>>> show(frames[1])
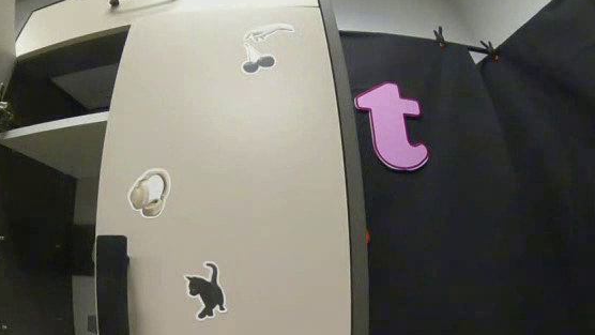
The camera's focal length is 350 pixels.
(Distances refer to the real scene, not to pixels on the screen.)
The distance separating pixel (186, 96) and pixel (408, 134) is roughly 0.593 m.
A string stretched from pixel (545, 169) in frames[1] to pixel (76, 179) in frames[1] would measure 1.160 m.
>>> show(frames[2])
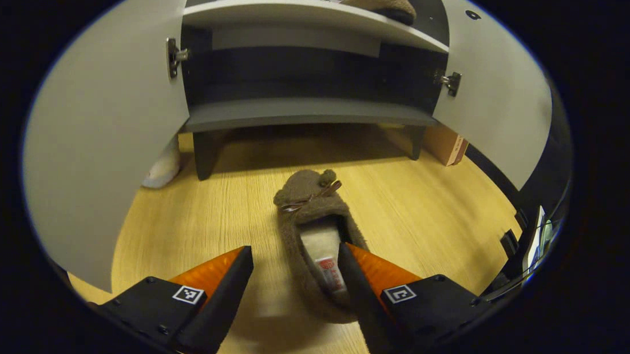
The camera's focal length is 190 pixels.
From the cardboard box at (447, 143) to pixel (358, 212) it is 0.353 m.
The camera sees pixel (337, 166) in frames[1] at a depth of 0.337 m.
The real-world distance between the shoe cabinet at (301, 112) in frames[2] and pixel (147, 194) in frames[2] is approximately 0.342 m.
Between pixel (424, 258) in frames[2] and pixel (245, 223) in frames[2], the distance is 0.289 m.
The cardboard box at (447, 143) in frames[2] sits 0.397 m from the camera.
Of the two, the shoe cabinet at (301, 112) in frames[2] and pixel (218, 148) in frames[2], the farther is pixel (218, 148) in frames[2].
